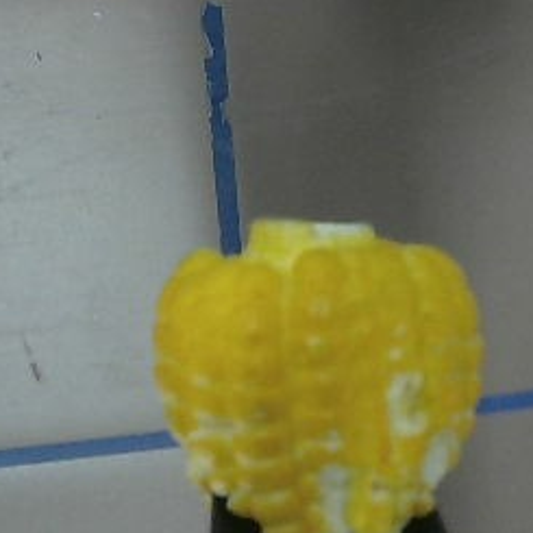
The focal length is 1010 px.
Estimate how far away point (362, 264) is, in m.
0.144
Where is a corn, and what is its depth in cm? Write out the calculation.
Position in the image: (316, 355)
Edge pixels: (188, 456), (457, 456)
Span in pixels = 457 − 188 = 269 px
Physical span ≈ 3.9 cm
Distance = focal length × physical span ÷ span in pixels = 1010 × 3.9 ÷ 269 = 14.6 cm
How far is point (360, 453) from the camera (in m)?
0.137
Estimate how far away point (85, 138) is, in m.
0.463
